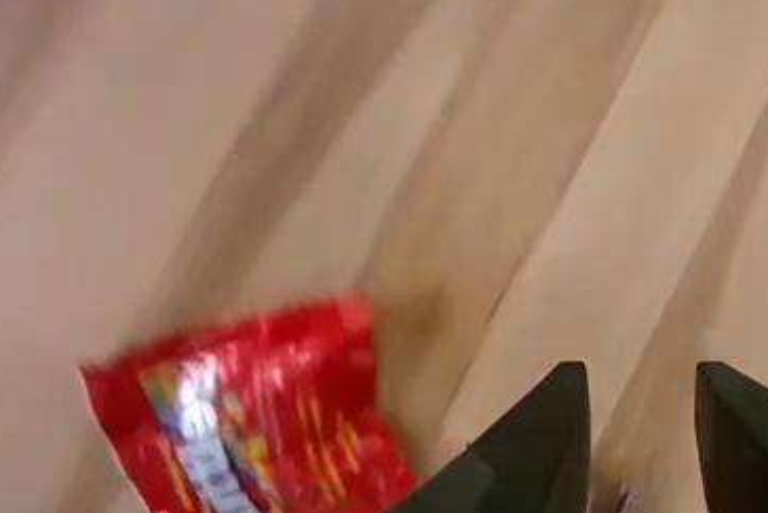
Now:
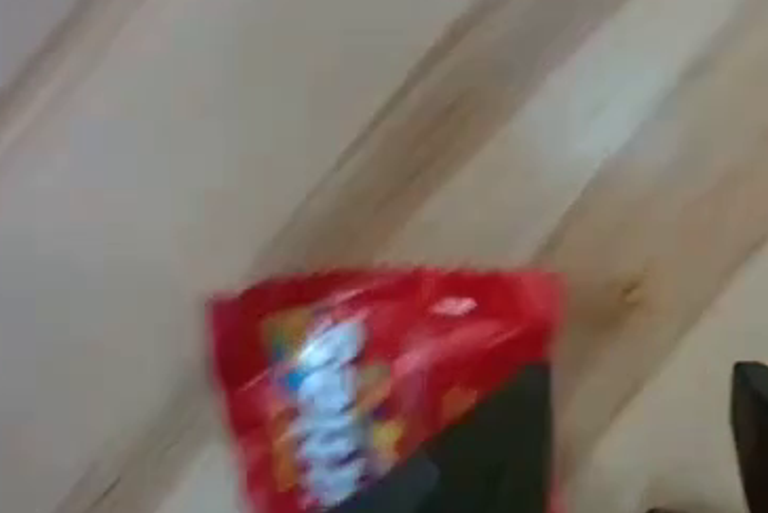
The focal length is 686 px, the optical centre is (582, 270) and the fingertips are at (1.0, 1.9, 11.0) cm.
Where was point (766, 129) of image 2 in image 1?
[518, 145]
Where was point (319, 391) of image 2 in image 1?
[193, 420]
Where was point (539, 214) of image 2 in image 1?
[352, 245]
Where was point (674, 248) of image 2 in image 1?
[464, 255]
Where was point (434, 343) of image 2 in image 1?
[276, 366]
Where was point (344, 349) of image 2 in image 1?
[206, 382]
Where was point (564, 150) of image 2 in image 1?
[362, 191]
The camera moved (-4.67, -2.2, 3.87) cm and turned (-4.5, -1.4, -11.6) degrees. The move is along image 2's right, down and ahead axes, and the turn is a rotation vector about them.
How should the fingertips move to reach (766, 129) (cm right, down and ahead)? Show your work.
Same point in image 1: (518, 145)
Lens distortion: small
With the camera's turn undone = (518, 145) rotated by (4.5, 1.4, 11.6) degrees = (566, 80)
Parallax in x = 566 - 766 = -200 px
Pixels from centre = 566 - 582 = -16 px
Depth = (focal length × move right - pixels from centre × move ahead) / parallax = (686 × (-4.67) - (-16) × 3.87) / (-200) = (-3203.62 - (-61.92)) / (-200) = -3141.7 / (-200) = 15.7 cm
Right of the camera = (x - centre x) × depth / focal length = (766 - 582) × 15.7 / 686 = 4.2 cm
Down from the camera = (y - centre y) × depth / focal length = (129 - 270) × 15.7 / 686 = -3.2 cm
From the fingertips = (right, down, depth) - fingertips = (4.2, -3.2, 15.7) - (1.0, 1.9, 11.0) = (3.2, -5.1, 4.7) cm
Between the fingers? no
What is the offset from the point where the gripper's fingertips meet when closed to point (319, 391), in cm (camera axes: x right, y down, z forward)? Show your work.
Same point in image 1: (193, 420)
Lens distortion: small
With the camera's turn undone = (193, 420) rotated by (4.5, 1.4, 11.6) degrees = (202, 286)
Parallax in x = 202 - 319 = -117 px
Pixels from centre = 202 - 582 = -380 px
Depth = (focal length × move right - pixels from centre × move ahead) / parallax = (686 × (-4.67) - (-380) × 3.87) / (-117) = (-3203.62 - (-1470.6)) / (-117) = -1733.02 / (-117) = 14.8 cm
Right of the camera = (x - centre x) × depth / focal length = (319 - 582) × 14.8 / 686 = -5.7 cm
Down from the camera = (y - centre y) × depth / focal length = (391 - 270) × 14.8 / 686 = 2.6 cm
From the fingertips = (right, down, depth) - fingertips = (-5.7, 2.6, 14.8) - (1.0, 1.9, 11.0) = (-6.7, 0.7, 3.8) cm
Between the fingers? no
